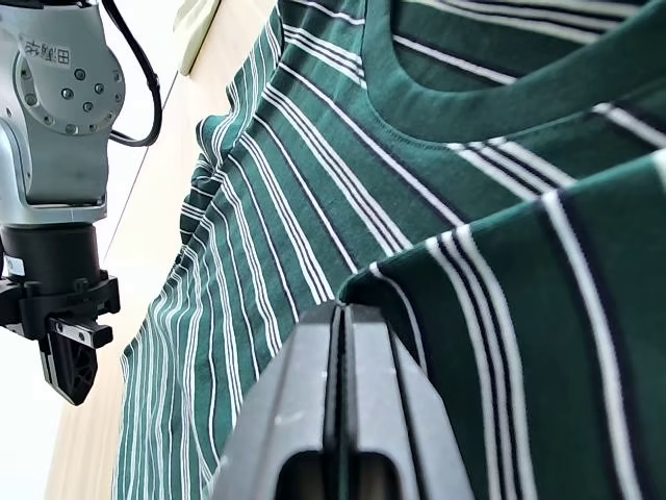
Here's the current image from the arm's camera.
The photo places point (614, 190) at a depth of 69 millimetres.
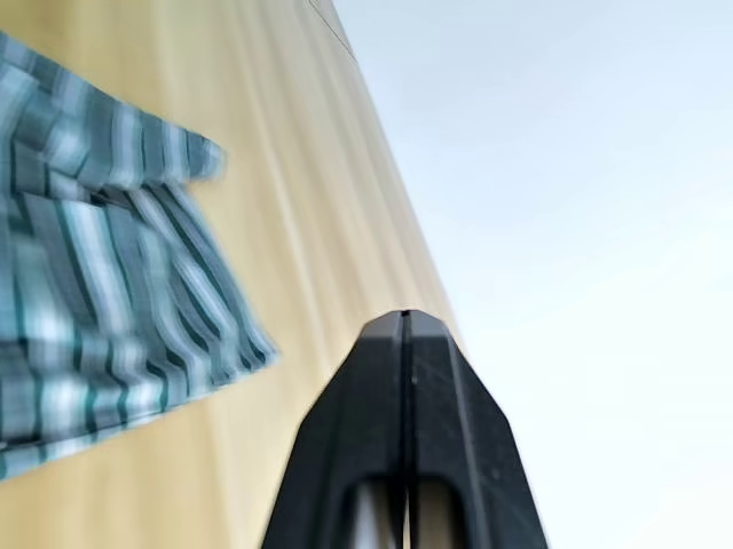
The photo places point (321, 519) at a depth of 52 millimetres.
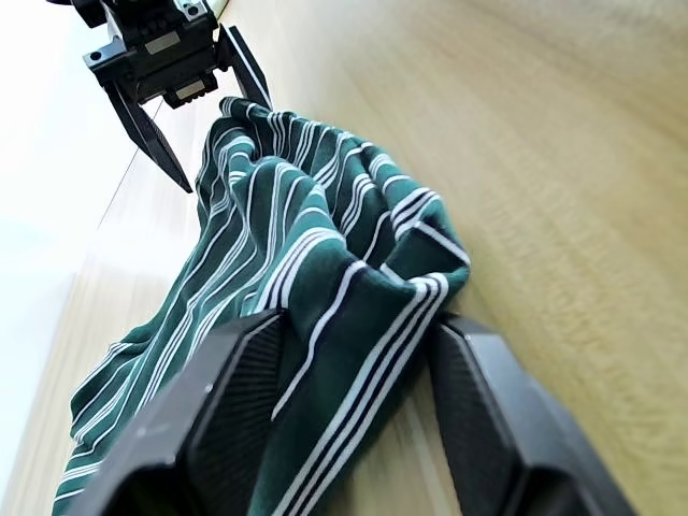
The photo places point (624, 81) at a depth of 81 millimetres.
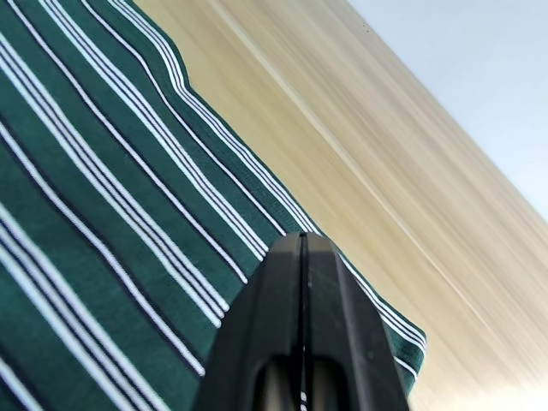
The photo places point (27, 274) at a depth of 96 millimetres.
